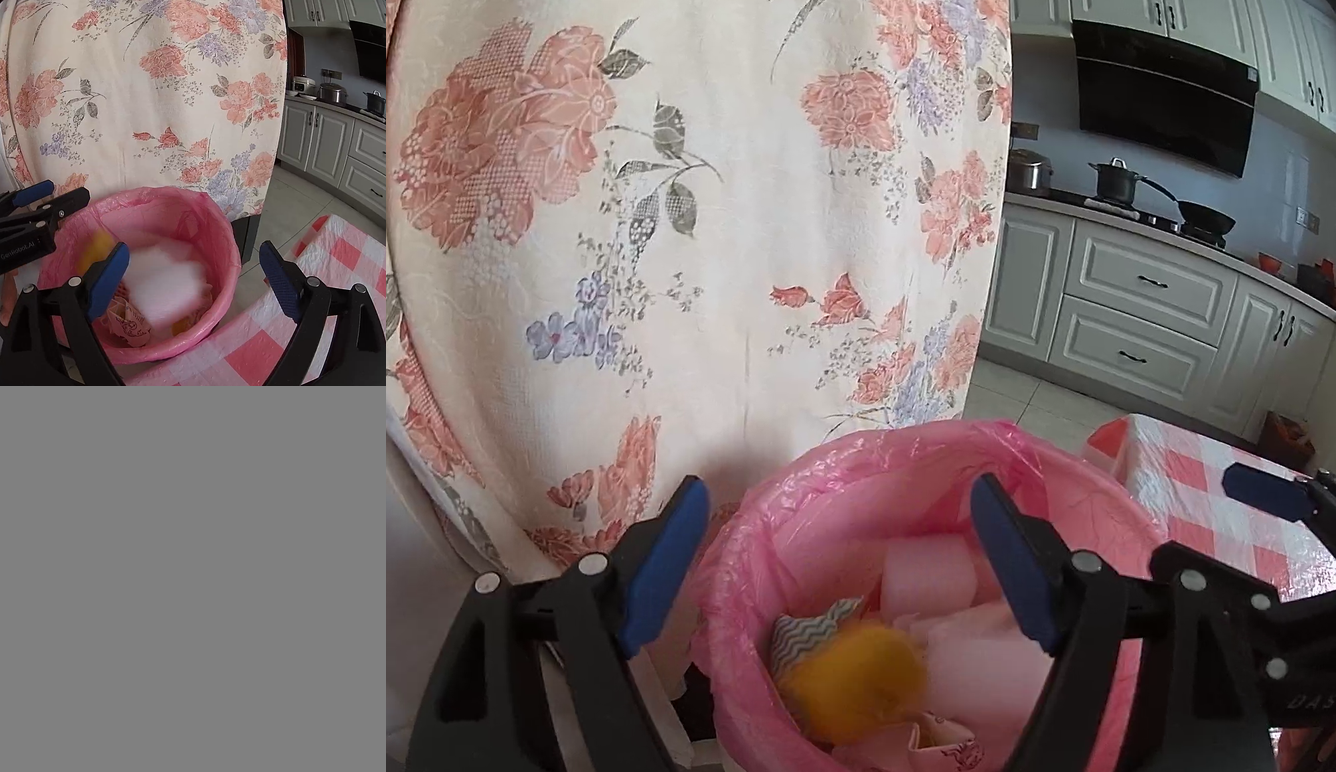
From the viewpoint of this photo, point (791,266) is 27.6 centimeters away.
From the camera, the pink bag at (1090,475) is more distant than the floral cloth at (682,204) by 3.2 centimeters.
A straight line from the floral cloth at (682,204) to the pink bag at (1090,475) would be 28.4 centimeters long.
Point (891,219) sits 32.2 centimeters from the camera.
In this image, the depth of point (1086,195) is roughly 164.5 centimeters.
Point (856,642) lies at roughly 20.0 centimeters from the camera.
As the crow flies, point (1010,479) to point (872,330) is 17.7 centimeters.
